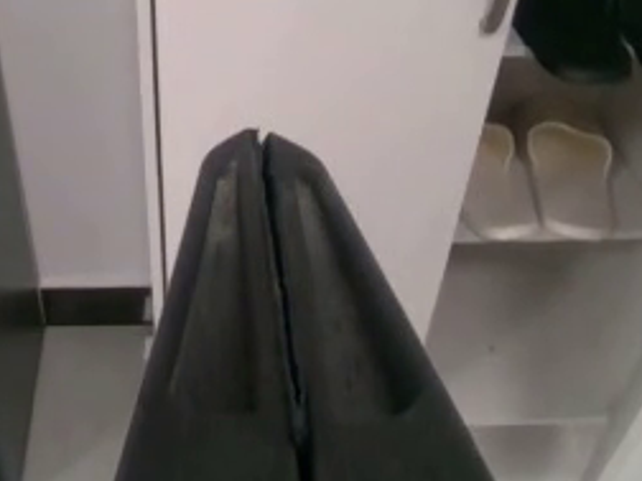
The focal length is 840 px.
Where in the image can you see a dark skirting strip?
(67, 306)

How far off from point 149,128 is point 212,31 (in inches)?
3.64

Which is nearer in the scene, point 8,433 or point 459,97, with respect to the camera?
point 459,97

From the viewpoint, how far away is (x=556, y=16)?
697 millimetres

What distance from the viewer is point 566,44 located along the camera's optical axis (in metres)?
0.677

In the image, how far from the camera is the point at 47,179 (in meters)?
0.966

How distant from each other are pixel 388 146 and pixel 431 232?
103 millimetres

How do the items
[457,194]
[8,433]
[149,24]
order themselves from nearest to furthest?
[149,24], [457,194], [8,433]

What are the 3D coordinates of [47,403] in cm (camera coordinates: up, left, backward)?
(-20.9, 35.0, -103.3)

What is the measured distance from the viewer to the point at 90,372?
106.8cm

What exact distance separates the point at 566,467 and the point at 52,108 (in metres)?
0.723

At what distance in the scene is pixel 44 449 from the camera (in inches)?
39.02

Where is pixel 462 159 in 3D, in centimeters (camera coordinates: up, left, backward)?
(6.4, -10.7, -66.2)

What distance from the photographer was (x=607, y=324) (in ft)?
3.187

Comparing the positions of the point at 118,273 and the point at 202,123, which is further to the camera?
the point at 118,273

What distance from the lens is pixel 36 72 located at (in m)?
0.865

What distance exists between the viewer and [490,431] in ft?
3.341

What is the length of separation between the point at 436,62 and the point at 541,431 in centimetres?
56.5
